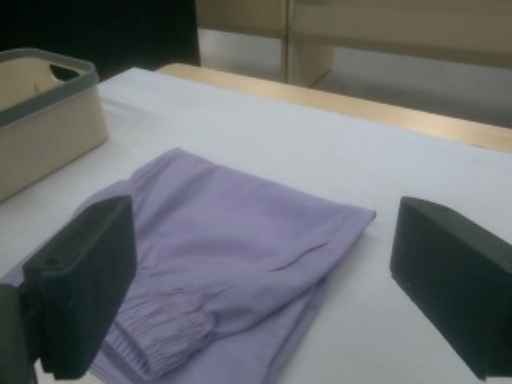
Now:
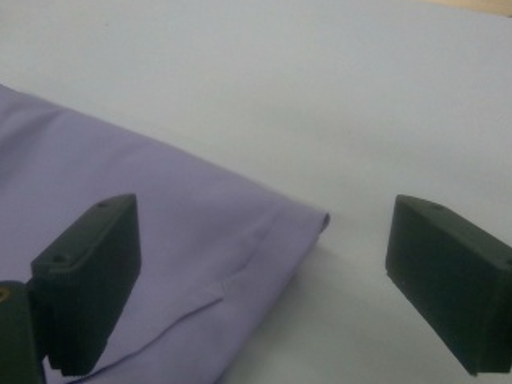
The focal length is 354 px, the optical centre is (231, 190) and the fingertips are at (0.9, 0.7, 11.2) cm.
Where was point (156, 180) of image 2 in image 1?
[275, 201]
